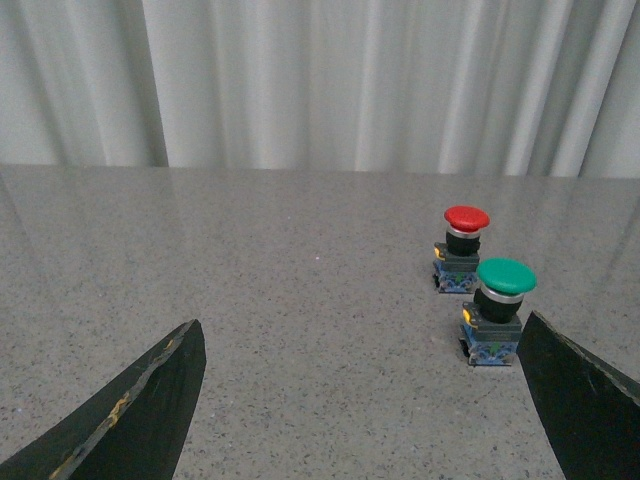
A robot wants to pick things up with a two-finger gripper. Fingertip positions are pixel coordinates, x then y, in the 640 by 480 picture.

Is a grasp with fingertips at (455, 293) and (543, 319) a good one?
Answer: Yes

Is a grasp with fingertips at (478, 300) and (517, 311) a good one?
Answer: No

